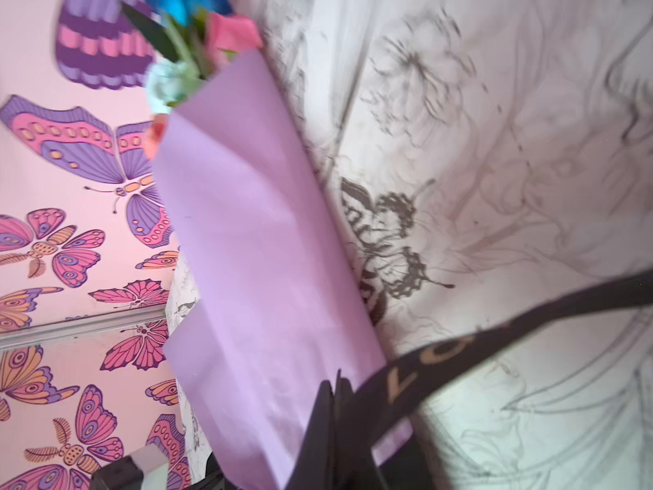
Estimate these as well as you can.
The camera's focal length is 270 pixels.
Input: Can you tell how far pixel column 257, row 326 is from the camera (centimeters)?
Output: Roughly 16 centimeters from the viewpoint.
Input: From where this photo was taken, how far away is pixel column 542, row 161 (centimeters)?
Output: Estimated at 9 centimeters.
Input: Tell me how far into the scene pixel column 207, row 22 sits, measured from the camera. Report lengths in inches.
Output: It's about 9 inches away.
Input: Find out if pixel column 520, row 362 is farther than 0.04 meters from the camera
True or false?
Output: true
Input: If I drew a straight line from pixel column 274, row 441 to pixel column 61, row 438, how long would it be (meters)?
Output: 0.77 meters
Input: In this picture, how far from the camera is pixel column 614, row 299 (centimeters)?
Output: Approximately 8 centimeters.
